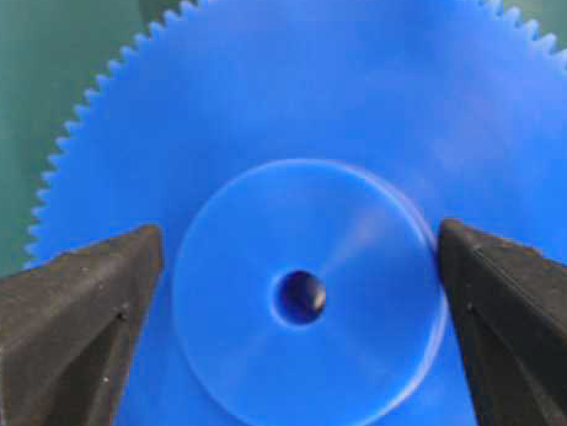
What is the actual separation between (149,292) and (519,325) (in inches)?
3.23

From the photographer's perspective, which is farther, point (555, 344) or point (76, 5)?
point (76, 5)

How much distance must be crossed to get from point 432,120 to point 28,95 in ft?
0.610

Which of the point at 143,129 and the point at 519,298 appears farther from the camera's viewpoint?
the point at 143,129

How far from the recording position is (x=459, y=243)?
0.145 m

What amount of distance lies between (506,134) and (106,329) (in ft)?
0.300

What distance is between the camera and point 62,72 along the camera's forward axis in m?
0.296

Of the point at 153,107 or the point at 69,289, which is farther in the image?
the point at 153,107

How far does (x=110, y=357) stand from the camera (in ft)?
0.469

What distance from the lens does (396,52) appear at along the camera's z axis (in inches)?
6.70

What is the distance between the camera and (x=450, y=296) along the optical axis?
15.2cm

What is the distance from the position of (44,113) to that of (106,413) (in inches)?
7.21

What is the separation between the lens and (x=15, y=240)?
1.002 ft

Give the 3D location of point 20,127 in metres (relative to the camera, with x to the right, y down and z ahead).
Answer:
(-0.101, -0.033, 0.303)

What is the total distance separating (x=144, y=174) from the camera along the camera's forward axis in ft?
0.590

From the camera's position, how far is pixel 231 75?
17.6 centimetres

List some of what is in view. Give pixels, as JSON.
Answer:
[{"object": "large gear", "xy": [338, 107]}]

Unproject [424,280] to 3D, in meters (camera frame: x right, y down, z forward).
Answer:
(0.029, 0.014, 0.162)
